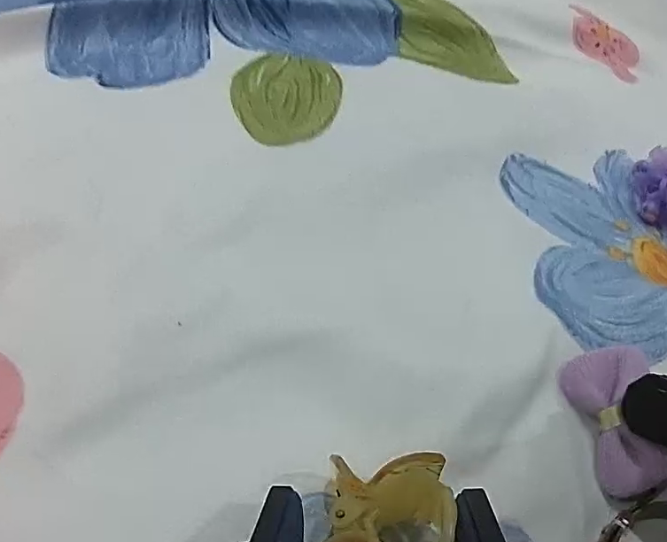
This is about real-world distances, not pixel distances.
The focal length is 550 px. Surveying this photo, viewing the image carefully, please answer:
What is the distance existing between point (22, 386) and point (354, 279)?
10.8 cm

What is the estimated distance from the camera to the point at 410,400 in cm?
15.2

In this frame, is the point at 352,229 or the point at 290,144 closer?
the point at 352,229

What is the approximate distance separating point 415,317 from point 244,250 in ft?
0.194

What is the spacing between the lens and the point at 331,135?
22.4 centimetres

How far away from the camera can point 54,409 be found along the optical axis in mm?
134

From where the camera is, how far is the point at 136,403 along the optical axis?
13.9 cm

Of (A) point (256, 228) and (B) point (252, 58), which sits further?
(B) point (252, 58)

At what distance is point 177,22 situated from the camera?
0.827ft

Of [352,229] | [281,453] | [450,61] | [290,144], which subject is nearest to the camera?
[281,453]

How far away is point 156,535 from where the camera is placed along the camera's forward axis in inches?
4.67

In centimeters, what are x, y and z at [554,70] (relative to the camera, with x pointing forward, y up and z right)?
(33.6, 14.3, 14.6)

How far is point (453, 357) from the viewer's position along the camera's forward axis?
0.164 meters

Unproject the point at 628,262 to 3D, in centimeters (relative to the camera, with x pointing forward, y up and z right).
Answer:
(21.9, 0.8, 13.0)

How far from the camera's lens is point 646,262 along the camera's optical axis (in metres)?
0.223

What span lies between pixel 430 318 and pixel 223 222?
0.076 metres

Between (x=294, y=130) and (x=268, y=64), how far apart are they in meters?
0.052

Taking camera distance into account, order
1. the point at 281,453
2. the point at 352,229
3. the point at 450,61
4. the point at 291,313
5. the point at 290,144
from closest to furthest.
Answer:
the point at 281,453 < the point at 291,313 < the point at 352,229 < the point at 290,144 < the point at 450,61

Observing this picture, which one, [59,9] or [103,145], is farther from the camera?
[59,9]

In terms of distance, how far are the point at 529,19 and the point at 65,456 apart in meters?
0.385

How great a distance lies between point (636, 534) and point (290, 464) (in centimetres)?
11.1

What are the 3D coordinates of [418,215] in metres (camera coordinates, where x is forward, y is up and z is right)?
(0.204, 0.021, 0.032)

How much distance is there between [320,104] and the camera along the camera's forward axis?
0.236 m
